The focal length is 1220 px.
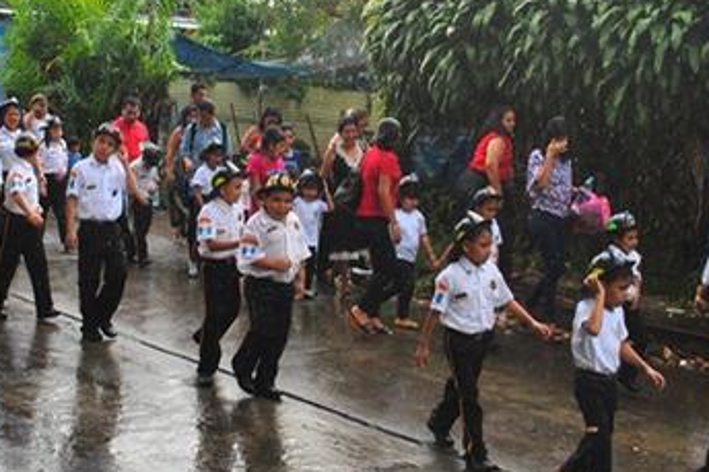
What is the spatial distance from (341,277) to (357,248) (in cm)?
66

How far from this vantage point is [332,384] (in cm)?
809

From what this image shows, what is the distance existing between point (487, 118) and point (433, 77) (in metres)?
0.63

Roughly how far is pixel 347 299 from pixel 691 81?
3.45 metres

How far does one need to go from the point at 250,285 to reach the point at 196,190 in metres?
3.66

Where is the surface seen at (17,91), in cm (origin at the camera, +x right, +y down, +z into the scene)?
(-518, -222, 1842)

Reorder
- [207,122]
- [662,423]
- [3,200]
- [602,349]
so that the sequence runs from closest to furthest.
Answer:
[602,349], [662,423], [3,200], [207,122]

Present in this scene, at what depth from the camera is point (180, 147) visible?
1236 cm

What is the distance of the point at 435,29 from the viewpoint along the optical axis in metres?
11.5

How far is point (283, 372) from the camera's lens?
8.35m

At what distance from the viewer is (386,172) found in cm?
968

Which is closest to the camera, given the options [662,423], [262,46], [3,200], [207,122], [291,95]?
[662,423]

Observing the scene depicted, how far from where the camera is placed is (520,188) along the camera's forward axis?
11.8 m

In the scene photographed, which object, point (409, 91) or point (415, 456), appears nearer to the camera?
point (415, 456)

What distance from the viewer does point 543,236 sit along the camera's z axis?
9642mm

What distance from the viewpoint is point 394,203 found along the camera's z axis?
983cm

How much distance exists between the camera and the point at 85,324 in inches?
353

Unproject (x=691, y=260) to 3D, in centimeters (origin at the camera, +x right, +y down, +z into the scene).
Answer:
(283, 20, 1056)

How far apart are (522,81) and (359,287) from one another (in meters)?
2.49

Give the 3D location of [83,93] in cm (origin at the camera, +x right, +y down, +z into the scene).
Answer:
(-402, -211, 1786)

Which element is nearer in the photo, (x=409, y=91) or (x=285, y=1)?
(x=409, y=91)

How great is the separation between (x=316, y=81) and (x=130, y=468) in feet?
35.9

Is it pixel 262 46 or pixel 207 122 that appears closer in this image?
pixel 207 122
